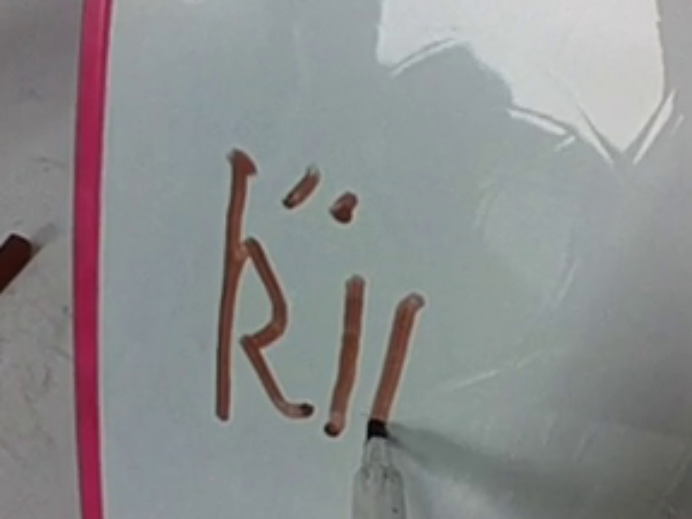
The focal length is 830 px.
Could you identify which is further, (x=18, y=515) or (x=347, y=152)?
(x=18, y=515)

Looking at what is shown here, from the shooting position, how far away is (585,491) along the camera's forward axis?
0.416ft

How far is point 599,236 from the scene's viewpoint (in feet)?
0.377

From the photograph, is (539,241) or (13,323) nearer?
(539,241)

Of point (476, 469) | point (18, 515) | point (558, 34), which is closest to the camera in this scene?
point (558, 34)

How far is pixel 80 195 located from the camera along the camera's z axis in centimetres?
15.4

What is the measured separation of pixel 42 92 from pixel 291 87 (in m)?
0.333

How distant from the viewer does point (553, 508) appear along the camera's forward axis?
5.13 inches

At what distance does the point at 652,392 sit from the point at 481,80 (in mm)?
53

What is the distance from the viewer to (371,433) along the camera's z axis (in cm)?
14.1

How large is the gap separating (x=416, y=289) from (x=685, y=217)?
0.043 metres

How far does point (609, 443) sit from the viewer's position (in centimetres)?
12.3

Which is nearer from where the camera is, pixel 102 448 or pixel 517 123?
pixel 517 123

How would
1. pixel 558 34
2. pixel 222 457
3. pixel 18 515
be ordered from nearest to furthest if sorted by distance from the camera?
pixel 558 34, pixel 222 457, pixel 18 515

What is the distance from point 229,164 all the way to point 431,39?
0.135 feet

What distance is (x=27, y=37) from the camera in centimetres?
45.6

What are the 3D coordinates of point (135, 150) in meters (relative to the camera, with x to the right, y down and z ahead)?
(-0.038, -0.020, 0.146)

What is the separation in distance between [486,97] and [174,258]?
6.5 cm

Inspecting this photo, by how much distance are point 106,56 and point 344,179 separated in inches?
2.00

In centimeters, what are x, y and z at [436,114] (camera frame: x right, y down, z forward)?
(1.3, -2.1, 12.0)

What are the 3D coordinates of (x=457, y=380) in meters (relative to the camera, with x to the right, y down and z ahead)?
(0.018, 0.019, 0.131)

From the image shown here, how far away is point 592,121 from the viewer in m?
0.111

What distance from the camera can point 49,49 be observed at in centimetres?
44.2
